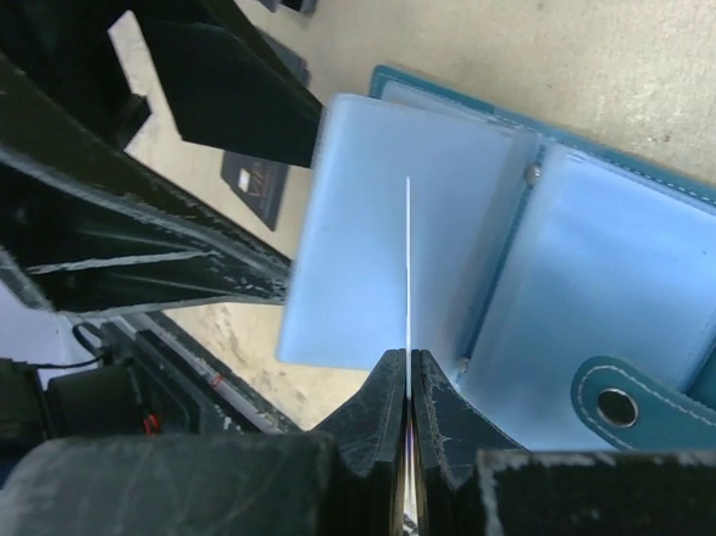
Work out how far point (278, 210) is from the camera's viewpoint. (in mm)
From where the picture was taken, point (278, 210) is about 279 millimetres away.
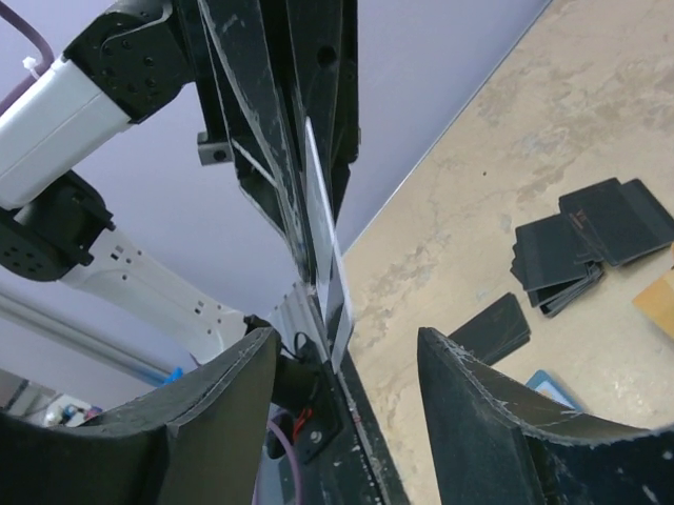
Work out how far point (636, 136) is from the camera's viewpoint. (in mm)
From where the picture was taken, point (636, 136) is about 433 millimetres away.
